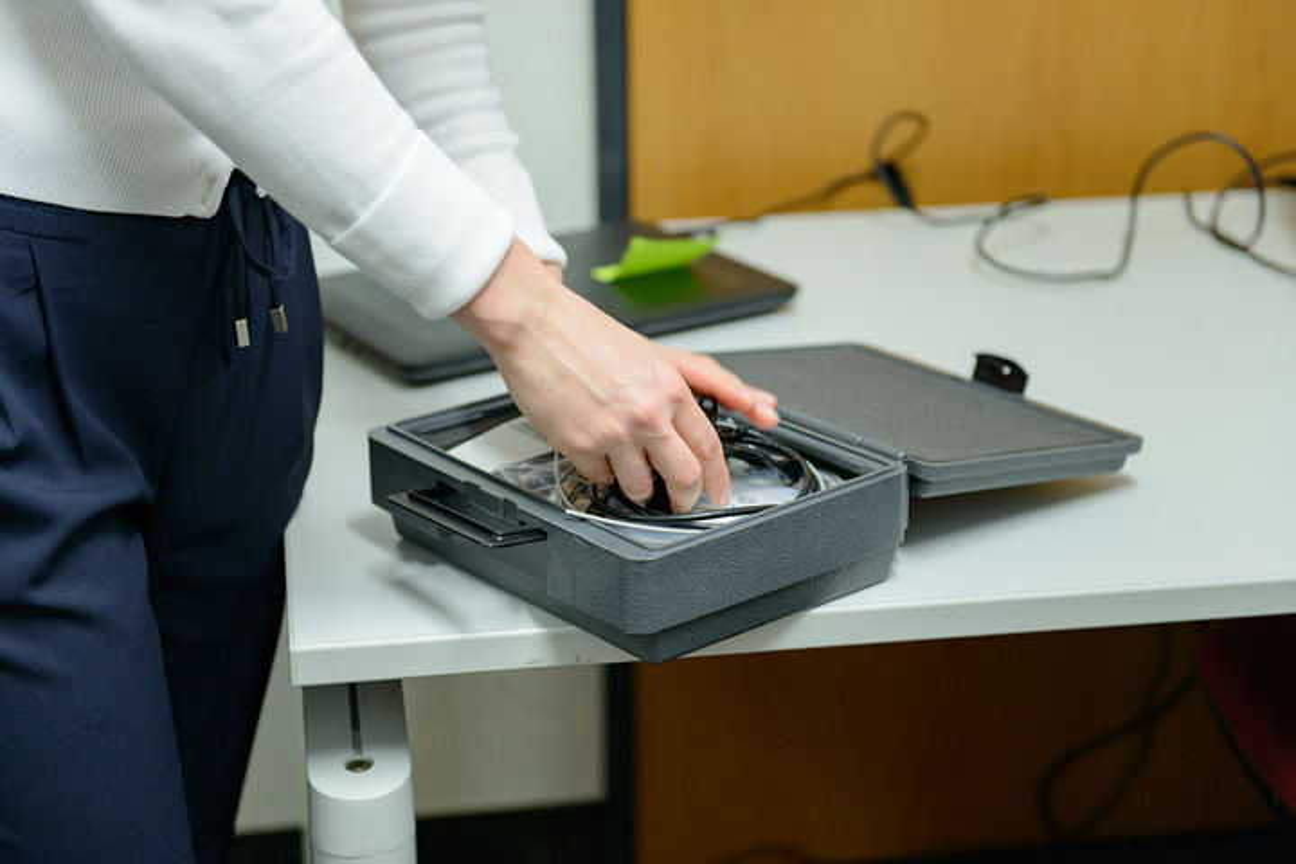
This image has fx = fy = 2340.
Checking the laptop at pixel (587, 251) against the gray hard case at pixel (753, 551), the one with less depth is the gray hard case.
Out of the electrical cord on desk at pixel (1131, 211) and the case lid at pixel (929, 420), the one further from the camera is the electrical cord on desk.
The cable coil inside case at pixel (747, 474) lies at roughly one hundred twenty-seven centimetres from the camera.
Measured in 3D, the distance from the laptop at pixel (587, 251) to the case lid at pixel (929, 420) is forty-seven centimetres.
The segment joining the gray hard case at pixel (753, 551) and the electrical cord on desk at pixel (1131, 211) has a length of eighty-four centimetres.
